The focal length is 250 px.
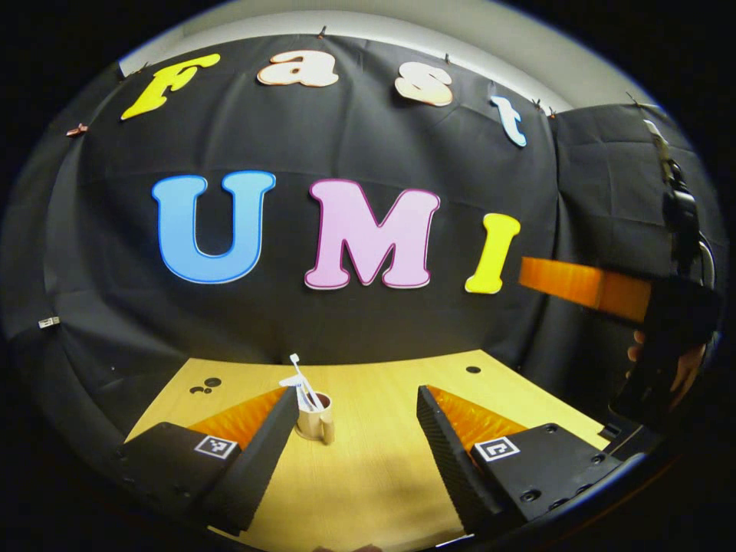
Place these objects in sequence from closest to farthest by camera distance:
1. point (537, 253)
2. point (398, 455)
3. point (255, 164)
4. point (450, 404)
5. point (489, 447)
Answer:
point (489, 447) < point (450, 404) < point (398, 455) < point (255, 164) < point (537, 253)

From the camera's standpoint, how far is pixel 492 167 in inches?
25.94

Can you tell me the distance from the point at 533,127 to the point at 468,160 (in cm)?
47.9

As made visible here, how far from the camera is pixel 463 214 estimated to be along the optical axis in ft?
2.234

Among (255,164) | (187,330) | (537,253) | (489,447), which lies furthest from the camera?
(537,253)

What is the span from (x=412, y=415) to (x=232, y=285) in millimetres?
596

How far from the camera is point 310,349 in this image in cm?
69.7

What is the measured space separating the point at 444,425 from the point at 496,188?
0.809m

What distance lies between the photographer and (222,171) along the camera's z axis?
491mm

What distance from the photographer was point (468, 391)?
0.604m

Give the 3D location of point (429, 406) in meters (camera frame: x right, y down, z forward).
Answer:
(0.036, 0.084, 0.119)

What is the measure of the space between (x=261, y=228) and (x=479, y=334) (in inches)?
32.38

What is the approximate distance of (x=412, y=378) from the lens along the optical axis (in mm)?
688

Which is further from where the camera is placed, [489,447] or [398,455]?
[398,455]

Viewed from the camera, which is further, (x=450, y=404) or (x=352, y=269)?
(x=352, y=269)

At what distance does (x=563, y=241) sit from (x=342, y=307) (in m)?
0.921

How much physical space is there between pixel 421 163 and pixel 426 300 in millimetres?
461

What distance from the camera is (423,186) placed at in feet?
2.068

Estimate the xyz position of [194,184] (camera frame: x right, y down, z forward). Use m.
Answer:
(-0.439, -0.271, 0.470)

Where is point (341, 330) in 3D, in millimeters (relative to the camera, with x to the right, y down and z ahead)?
(-77, 182, 699)

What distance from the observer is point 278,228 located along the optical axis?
0.571 meters

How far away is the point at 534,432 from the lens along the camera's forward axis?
0.213ft

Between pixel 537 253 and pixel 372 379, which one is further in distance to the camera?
pixel 537 253
